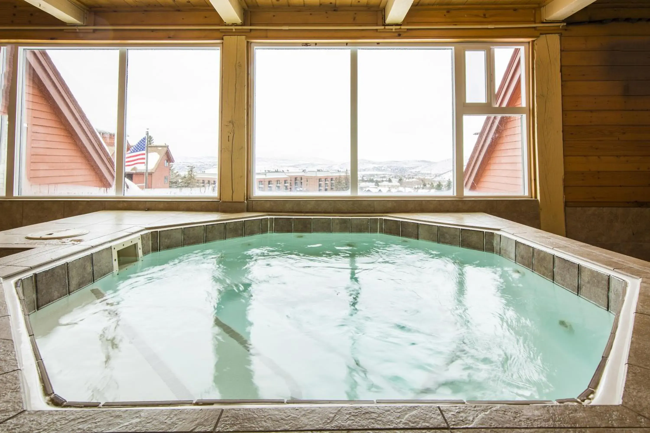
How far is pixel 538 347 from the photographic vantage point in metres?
1.43

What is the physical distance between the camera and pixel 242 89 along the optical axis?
4250mm

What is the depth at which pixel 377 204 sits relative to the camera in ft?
14.1

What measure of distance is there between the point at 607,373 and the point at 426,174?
12.5 ft

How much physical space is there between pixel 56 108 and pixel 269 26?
9.68ft

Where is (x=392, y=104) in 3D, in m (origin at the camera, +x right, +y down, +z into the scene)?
(0.88, -1.46, 4.54)

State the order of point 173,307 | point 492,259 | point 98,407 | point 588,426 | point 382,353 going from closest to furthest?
point 588,426 → point 98,407 → point 382,353 → point 173,307 → point 492,259

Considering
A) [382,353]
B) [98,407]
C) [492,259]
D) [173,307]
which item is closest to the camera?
[98,407]

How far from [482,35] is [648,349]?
4270 millimetres

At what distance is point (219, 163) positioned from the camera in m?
4.27

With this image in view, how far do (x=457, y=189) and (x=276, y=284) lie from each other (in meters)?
2.96

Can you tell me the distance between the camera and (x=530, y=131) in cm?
425

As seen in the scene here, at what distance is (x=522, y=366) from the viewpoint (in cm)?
127

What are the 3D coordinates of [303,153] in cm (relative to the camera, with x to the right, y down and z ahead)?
(-29, -83, 461)

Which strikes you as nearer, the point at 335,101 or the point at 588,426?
the point at 588,426

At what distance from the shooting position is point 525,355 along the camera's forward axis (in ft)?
4.44

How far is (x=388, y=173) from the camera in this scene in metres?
4.49

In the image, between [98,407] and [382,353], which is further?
[382,353]

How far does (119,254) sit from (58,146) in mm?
2981

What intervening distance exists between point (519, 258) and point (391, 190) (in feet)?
6.65

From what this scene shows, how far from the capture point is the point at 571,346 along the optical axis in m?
1.45

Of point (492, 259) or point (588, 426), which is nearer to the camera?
point (588, 426)

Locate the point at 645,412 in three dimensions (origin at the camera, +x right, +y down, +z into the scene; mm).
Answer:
(624, 381, 679)
